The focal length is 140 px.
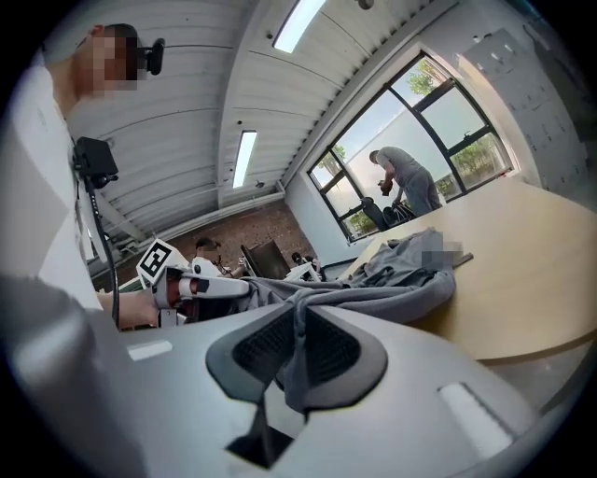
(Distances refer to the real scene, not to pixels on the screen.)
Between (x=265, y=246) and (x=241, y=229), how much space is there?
2086 mm

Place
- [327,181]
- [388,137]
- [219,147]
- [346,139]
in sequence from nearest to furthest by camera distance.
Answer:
[219,147] → [388,137] → [346,139] → [327,181]

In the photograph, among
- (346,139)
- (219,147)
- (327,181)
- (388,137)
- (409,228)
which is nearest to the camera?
(409,228)

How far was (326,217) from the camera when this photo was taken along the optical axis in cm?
330.1

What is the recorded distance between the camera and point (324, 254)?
152.16 inches

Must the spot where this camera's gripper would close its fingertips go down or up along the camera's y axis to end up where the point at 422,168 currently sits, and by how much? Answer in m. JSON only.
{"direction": "up", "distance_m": 0.755}

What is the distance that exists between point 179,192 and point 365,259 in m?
2.929

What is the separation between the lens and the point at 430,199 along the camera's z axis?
112.9 cm

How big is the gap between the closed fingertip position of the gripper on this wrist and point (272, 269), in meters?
1.476

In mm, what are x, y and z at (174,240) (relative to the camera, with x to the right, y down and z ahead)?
(-2820, 81, 2470)

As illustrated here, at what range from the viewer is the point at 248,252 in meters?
1.050

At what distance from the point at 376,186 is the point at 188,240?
4.094 meters

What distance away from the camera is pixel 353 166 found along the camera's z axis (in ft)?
8.578

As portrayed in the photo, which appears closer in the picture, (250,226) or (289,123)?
(289,123)

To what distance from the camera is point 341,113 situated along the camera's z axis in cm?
195.3

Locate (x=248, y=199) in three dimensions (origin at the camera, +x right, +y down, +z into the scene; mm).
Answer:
(-1510, -1044, 3704)

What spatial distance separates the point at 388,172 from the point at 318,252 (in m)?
2.979

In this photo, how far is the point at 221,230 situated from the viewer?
305.8 cm

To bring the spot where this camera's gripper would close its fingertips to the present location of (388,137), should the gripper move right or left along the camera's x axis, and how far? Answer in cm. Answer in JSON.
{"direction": "right", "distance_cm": 147.5}

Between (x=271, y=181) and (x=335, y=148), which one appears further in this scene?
(x=271, y=181)

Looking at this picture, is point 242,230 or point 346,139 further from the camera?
point 242,230

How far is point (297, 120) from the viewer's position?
2.012 m

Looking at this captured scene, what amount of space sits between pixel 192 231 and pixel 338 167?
356.6cm

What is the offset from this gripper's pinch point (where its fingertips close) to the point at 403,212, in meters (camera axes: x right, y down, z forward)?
(1.313, -0.369, 1.477)

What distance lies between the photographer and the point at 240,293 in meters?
0.172

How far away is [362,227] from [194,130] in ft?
11.205

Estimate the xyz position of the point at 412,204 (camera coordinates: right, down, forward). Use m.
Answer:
(1.247, -0.361, 1.336)
